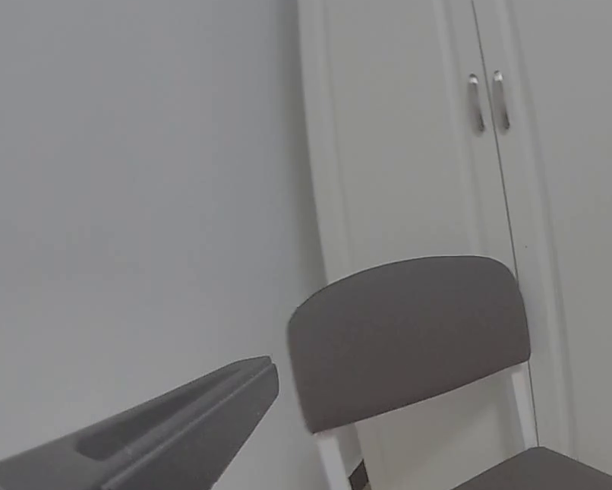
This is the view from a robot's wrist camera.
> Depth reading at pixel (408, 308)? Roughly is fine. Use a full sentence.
The camera is separated from pixel (408, 308) by 56cm.
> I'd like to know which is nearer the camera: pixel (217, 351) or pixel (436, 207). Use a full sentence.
Depth-wise, of pixel (217, 351) and pixel (436, 207), the nearer is pixel (436, 207).
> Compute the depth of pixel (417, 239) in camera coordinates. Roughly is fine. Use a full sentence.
Relative to the camera, pixel (417, 239) sits at a depth of 72cm.
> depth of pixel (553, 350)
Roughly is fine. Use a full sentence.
The depth of pixel (553, 350) is 60cm.
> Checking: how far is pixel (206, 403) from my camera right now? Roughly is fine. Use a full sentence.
Measured from the camera, pixel (206, 403) is 9cm away.
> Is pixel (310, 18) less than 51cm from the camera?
no
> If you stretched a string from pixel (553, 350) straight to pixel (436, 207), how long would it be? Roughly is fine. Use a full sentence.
The real-world distance between pixel (553, 350) and pixel (436, 207) is approximately 34cm.
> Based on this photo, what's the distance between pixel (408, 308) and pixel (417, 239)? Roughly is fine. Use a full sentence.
distance from pixel (408, 308) to pixel (417, 239) is roughly 21cm
